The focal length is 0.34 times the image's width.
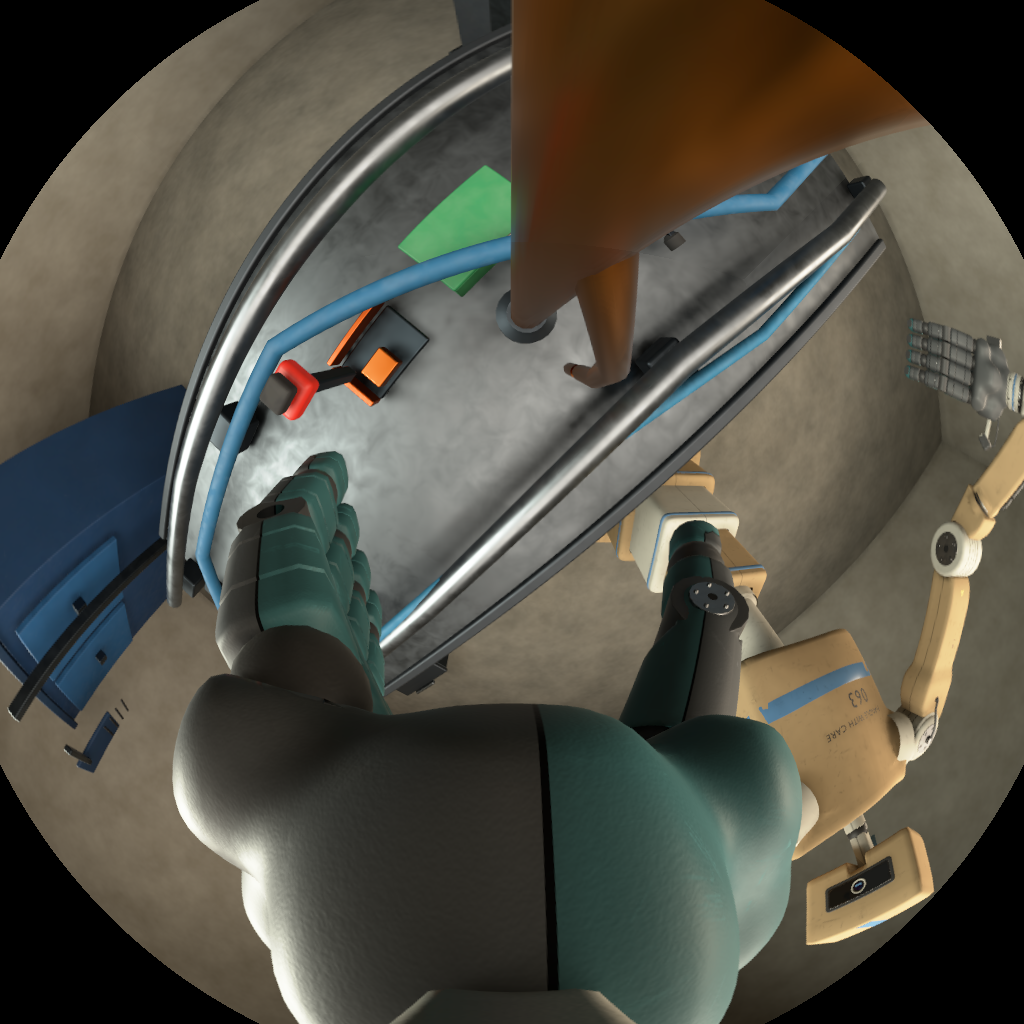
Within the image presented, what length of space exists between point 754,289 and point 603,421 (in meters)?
0.39

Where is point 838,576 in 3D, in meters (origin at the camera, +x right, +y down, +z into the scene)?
(2.693, 0.532, 1.893)

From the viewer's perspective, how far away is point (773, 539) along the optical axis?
1701mm

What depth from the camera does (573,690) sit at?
7.518ft

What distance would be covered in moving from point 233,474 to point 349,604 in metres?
0.85

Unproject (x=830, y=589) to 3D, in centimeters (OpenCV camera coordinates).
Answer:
(262.9, 64.0, 192.4)

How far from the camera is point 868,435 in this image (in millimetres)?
1355

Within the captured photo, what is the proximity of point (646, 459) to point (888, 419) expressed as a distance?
2.48m

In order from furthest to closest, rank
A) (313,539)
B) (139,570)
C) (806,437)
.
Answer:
(806,437) > (139,570) > (313,539)

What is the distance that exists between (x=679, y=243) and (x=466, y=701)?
2802 millimetres

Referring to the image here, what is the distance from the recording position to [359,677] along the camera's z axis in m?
0.05

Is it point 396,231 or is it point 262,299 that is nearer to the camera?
point 262,299

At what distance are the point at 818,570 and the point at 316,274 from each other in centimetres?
315.6

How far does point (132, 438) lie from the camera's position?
828 mm

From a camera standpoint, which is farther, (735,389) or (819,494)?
(819,494)

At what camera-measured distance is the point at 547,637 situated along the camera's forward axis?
2.00 meters

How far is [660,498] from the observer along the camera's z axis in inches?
37.37

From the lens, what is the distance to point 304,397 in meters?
0.29

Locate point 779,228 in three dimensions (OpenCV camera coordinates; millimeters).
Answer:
(594, -630, 406)

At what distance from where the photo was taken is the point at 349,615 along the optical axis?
13.0cm

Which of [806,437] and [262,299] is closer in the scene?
[262,299]

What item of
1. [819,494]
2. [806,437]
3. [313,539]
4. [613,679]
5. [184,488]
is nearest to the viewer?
[313,539]

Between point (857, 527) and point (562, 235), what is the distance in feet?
10.17
